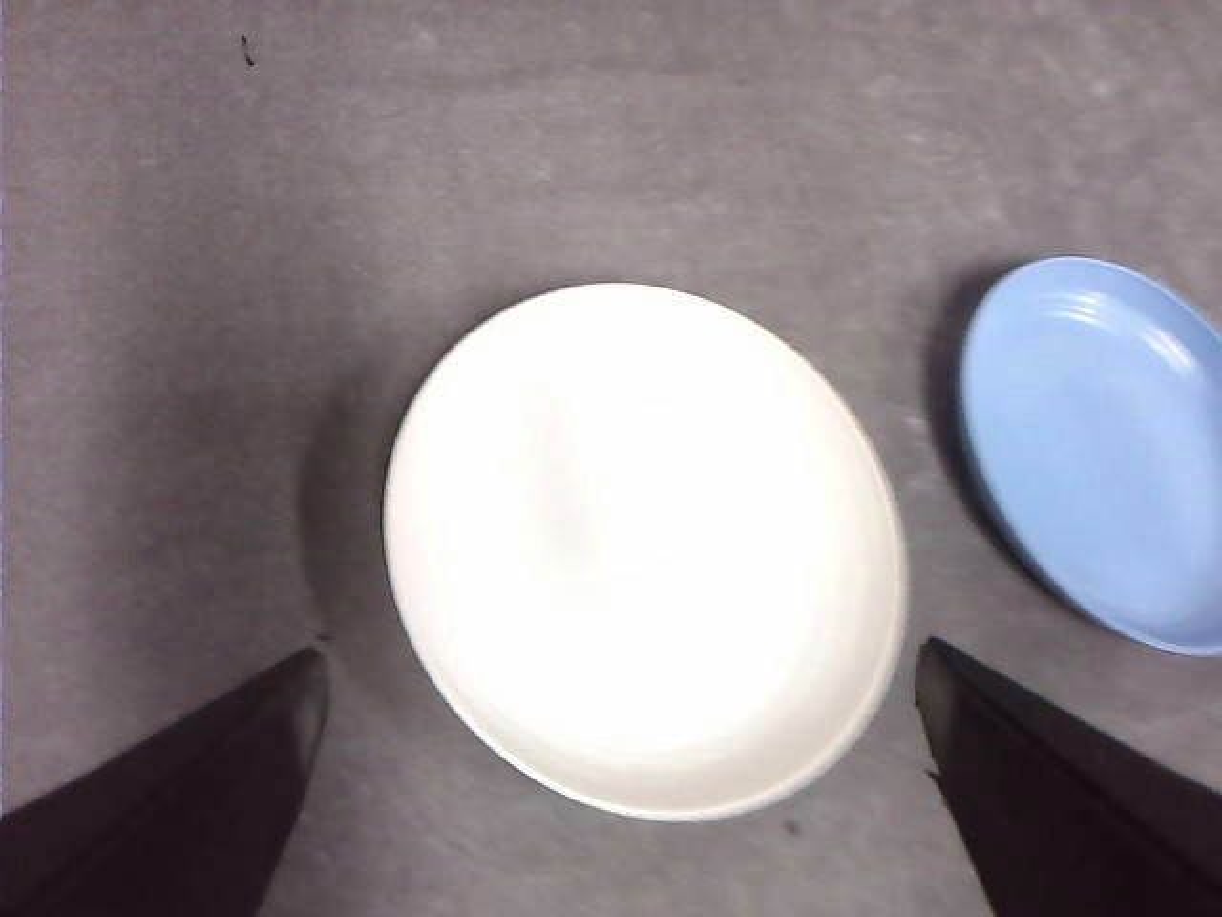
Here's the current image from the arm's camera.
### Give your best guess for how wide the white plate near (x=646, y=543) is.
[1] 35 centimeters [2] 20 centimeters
2

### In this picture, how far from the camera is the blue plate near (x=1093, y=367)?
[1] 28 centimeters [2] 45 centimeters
2

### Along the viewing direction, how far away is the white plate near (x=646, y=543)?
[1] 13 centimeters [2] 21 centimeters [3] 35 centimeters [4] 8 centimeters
3

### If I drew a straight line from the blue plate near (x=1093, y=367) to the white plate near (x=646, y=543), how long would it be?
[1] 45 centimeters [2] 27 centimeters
2

